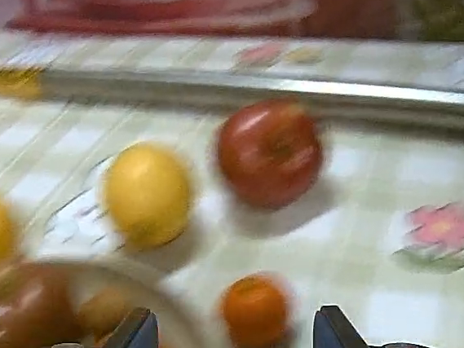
**To drag the lemon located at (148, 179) toward the centre of the photo, which way should it be pulled, right or left?**
right

**A mislabeled point sits on the lemon although it was supposed to mark the apple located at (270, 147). Is the mistake an offset to the right or left?**
left

